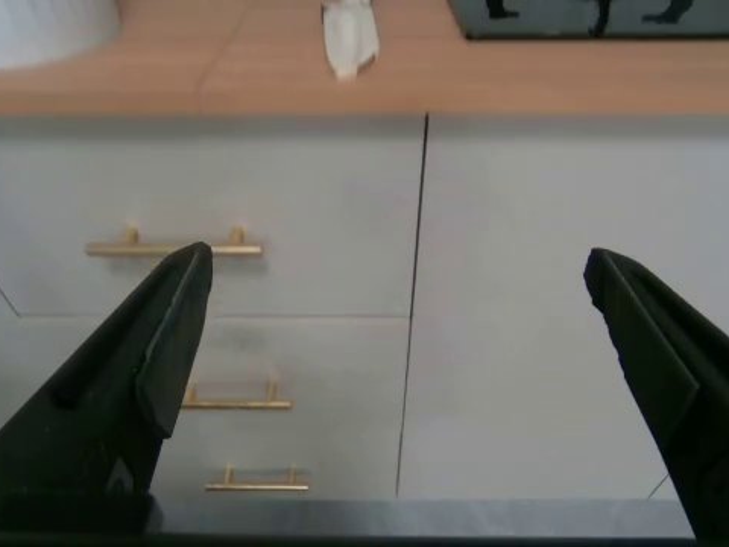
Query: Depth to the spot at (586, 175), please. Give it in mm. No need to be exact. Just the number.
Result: 373
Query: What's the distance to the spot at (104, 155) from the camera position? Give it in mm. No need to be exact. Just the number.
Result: 366
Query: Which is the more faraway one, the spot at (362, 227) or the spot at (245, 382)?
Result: spot at (245, 382)
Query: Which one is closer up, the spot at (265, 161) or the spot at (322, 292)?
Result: spot at (265, 161)
